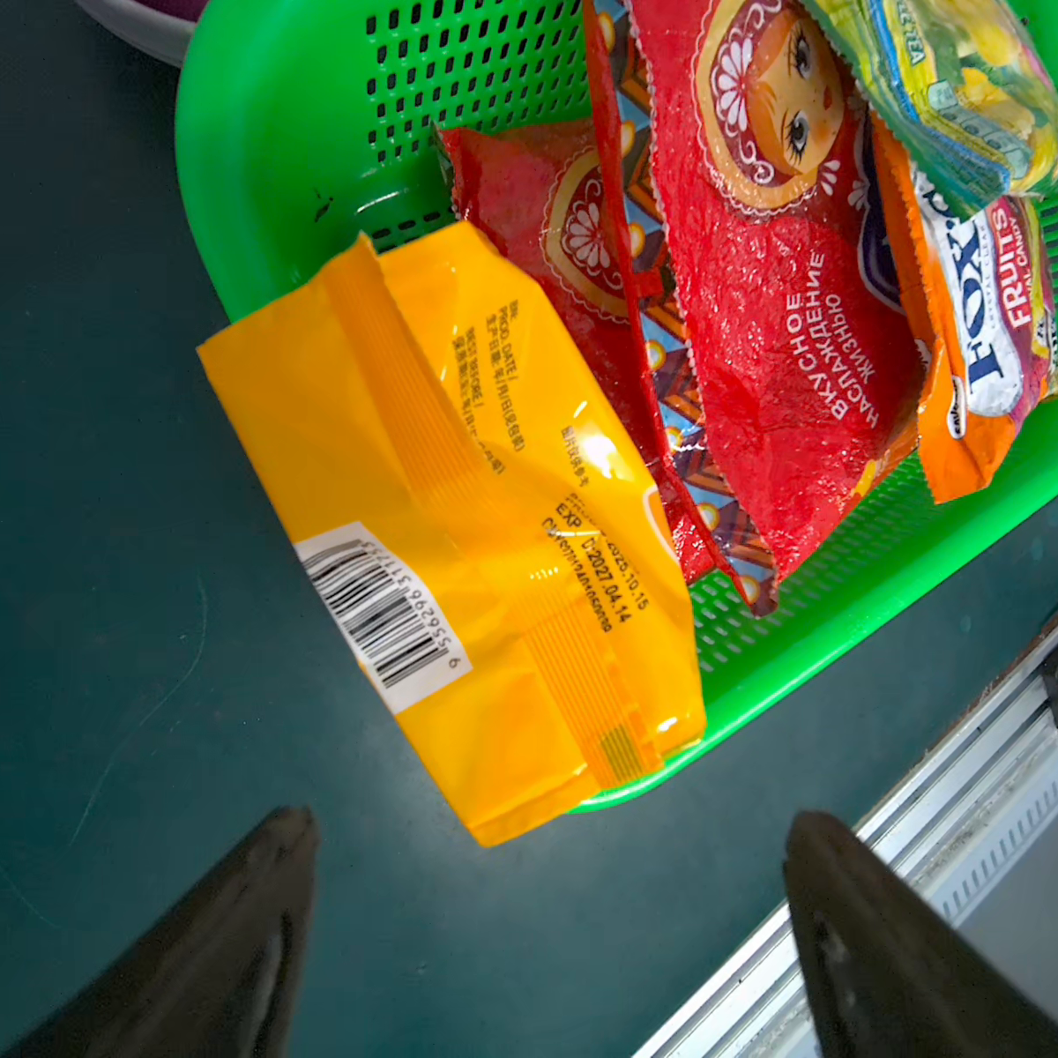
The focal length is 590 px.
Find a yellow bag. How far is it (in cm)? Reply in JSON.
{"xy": [452, 475], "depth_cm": 12.2}
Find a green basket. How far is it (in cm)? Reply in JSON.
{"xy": [317, 85], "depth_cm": 18.1}
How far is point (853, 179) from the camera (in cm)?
22.1
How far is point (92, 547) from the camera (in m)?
0.226
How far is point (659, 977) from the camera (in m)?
0.345
